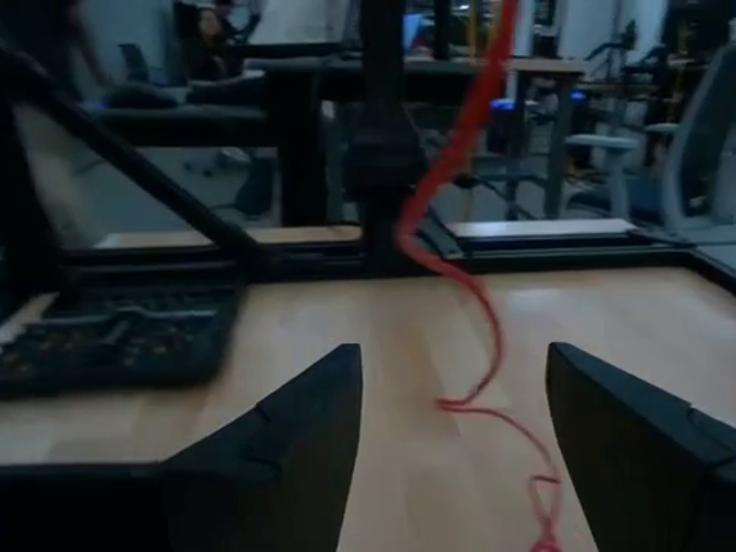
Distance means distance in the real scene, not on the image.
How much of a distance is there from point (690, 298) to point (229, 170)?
152.84 inches

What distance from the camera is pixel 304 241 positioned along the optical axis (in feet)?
2.175

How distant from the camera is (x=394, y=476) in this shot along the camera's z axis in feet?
0.973

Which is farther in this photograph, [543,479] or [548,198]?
[548,198]

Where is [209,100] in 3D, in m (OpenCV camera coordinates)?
(-0.296, -0.329, 0.958)

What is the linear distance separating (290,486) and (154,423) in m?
0.321

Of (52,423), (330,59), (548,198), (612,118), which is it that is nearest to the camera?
(52,423)

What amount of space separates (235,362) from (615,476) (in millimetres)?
368

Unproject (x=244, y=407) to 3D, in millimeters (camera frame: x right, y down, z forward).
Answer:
(-86, 93, 359)

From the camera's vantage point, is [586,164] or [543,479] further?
[586,164]

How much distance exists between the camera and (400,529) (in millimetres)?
262

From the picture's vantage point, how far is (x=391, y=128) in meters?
0.486

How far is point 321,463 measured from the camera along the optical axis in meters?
0.074

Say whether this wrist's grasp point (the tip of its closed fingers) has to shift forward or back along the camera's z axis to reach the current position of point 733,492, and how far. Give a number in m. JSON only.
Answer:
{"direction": "back", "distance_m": 0.058}

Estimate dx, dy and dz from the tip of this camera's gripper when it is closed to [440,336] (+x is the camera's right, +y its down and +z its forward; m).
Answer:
(0.047, 0.035, 0.335)

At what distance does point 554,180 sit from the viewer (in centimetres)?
255.9

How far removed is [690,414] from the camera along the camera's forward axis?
0.222 ft

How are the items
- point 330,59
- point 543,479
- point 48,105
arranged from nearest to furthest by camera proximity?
point 543,479 < point 48,105 < point 330,59

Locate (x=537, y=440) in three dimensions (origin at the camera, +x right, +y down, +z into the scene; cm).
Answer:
(11.2, 10.9, 32.0)

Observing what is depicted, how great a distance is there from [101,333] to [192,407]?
0.111 m

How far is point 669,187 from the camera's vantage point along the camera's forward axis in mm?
1722

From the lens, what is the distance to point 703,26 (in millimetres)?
3721

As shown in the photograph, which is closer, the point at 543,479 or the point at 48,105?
the point at 543,479

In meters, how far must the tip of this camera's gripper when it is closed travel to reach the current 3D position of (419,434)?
0.237

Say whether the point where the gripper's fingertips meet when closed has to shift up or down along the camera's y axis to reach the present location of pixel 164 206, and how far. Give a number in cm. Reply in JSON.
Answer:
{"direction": "up", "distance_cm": 8.9}

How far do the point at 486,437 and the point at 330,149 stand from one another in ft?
2.301

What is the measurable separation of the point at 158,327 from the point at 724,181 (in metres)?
2.118
